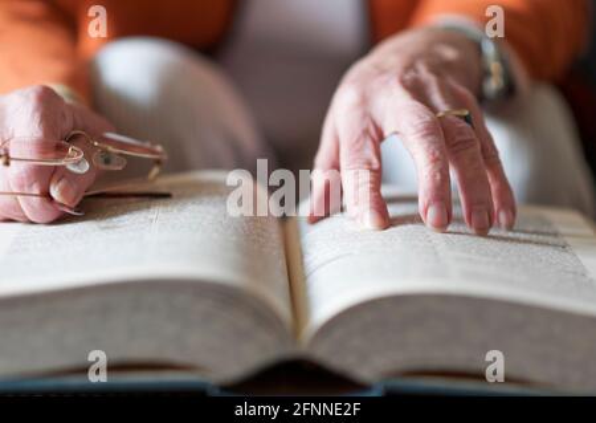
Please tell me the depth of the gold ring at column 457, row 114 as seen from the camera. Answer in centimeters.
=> Approx. 70.0 cm
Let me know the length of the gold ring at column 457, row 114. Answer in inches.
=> Approx. 0.7 in
